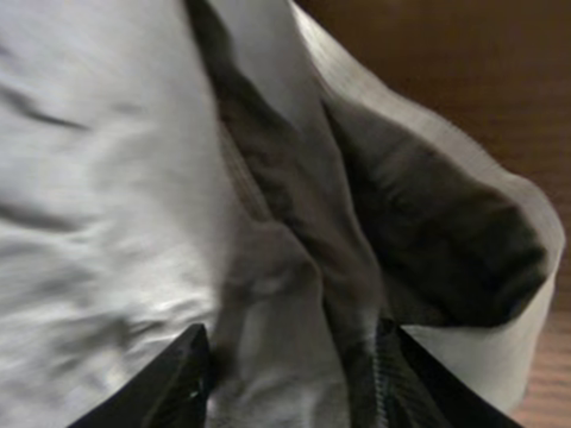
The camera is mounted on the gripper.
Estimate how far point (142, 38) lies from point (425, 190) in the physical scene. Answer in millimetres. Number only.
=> 81
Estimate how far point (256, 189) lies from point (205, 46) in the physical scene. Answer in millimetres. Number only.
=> 37
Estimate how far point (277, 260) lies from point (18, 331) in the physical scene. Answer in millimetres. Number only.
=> 107
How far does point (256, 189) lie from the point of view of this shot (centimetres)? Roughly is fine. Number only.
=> 10
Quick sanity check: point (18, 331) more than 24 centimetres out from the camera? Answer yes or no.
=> no
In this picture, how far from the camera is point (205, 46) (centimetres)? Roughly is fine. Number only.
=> 9
